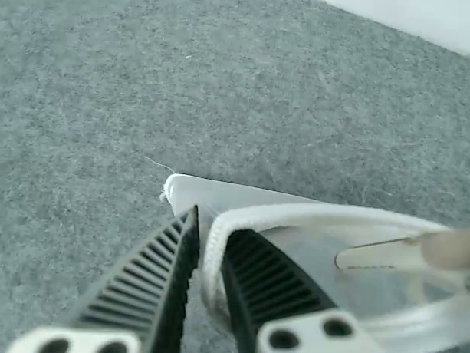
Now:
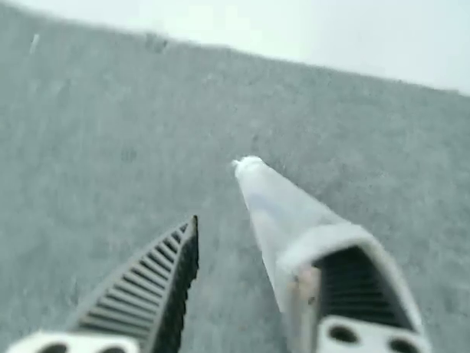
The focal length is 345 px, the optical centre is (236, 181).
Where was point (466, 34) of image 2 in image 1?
out of view
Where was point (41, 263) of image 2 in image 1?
[18, 177]
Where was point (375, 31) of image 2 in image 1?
out of view
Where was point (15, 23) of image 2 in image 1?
out of view
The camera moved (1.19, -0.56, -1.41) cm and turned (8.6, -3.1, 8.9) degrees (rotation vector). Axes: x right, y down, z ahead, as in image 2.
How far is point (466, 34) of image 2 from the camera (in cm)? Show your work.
Same point in image 1: out of view, so can't triangulate
Estimated depth: about 38.5 cm
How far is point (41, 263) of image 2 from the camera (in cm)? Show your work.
Same point in image 1: (18, 177)
Lens distortion: small
With the camera's turn undone = (18, 177) rotated by (-8.6, 3.1, -8.9) degrees = (46, 260)
Shift in x = 46 - 41 = 5 px, too small to triangulate
Estimated depth: about 30.5 cm
